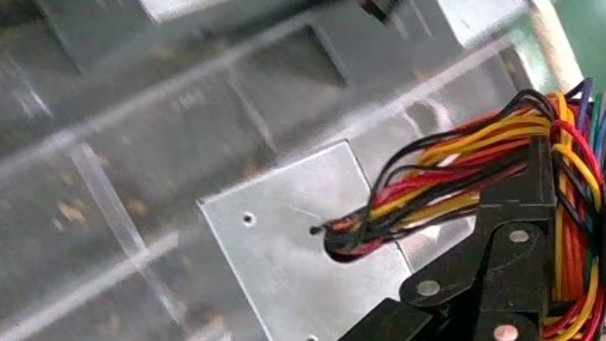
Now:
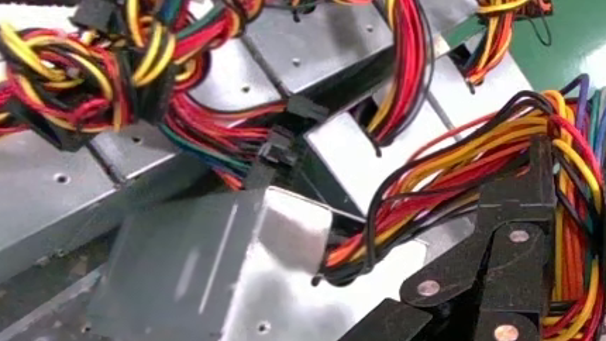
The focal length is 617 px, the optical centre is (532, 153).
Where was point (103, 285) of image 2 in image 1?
[243, 60]
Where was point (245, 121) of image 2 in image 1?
out of view
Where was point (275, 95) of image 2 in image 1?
out of view
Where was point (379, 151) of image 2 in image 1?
out of view
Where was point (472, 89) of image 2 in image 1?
out of view
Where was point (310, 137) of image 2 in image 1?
out of view
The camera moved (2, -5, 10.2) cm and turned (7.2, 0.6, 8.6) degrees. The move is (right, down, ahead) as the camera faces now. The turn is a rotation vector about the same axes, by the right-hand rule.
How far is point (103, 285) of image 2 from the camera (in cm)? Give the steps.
Same point in image 1: (243, 60)
Lens distortion: small
Corrected for the turn = (243, 60) rotated by (-7.2, -0.6, -8.6) degrees = (232, 182)
Disparity in x = 232 - 103 = 129 px
Pixels from centre = 232 - 532 = -300 px
Depth = (focal length · move right - pixels from centre · move ahead) / disparity = (617 · 2 - (-300) · 10.2) / 129 = (1234 - (-3060)) / 129 = 4294 / 129 = 33.3 cm
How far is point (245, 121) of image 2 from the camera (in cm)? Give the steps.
Same point in image 1: out of view, so can't triangulate
Depth ≈ 28.3 cm
